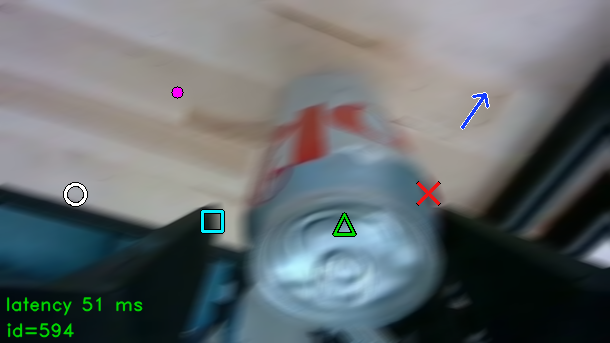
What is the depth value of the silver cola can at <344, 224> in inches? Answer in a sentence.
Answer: Its depth is about 3.6 in.
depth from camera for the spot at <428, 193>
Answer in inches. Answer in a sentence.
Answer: That's 3.7 in.
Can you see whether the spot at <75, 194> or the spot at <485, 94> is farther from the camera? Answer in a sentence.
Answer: The spot at <75, 194> is the farther one.
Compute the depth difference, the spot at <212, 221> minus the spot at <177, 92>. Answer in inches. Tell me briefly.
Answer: -3.8 in, approximately.
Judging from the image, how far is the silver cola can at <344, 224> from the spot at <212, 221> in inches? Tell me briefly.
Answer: 1.7 in
